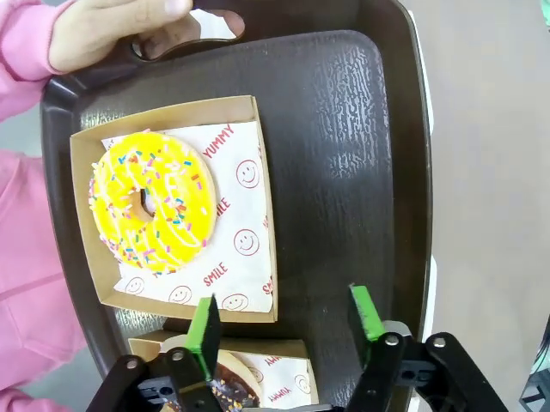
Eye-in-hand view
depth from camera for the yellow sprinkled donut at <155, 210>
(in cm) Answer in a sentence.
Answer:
The distance from the camera to the yellow sprinkled donut at <155, 210> is 17.4 cm.
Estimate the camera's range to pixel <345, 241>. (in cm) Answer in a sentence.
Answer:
The estimated depth of pixel <345, 241> from the camera is 19.7 cm.
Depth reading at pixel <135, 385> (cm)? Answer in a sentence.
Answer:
From the viewpoint of this photo, pixel <135, 385> is 8.3 cm away.
